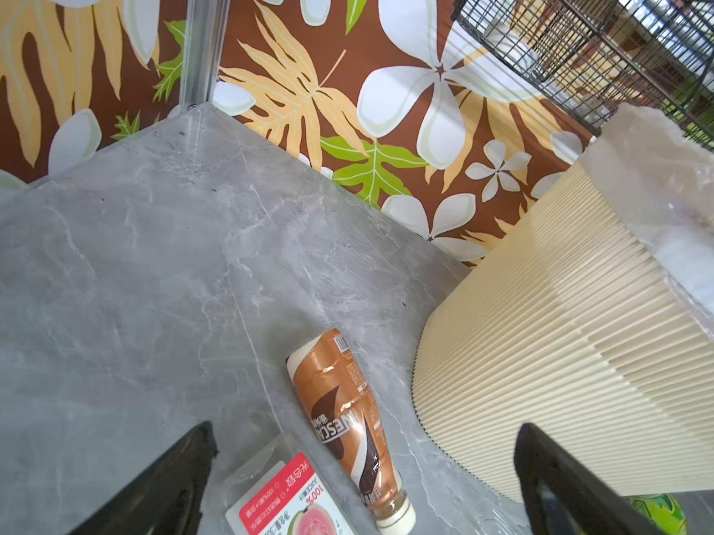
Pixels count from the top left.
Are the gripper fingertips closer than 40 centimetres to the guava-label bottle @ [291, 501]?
yes

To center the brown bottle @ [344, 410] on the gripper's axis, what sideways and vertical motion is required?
left: 1.5 centimetres, down: 12.0 centimetres

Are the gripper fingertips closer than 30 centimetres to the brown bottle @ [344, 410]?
yes

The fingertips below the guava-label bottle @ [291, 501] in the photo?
no

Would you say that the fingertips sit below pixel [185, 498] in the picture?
no

